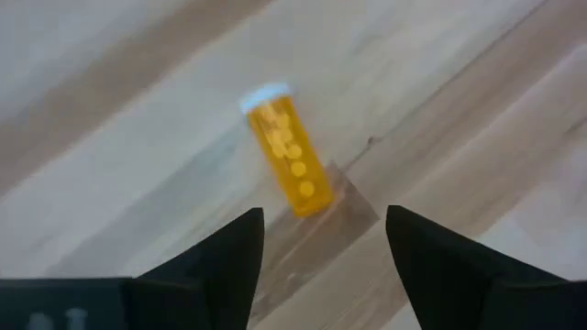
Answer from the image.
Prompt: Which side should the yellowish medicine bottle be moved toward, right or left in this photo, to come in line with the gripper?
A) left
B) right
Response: B)

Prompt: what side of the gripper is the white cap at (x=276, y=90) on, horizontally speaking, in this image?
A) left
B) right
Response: A)

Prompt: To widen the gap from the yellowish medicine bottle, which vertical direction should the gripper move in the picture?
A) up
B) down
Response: B)

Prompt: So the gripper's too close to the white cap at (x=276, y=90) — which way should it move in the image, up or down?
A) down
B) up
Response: A)

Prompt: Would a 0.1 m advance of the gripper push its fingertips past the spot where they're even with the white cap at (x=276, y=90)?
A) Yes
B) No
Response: A)

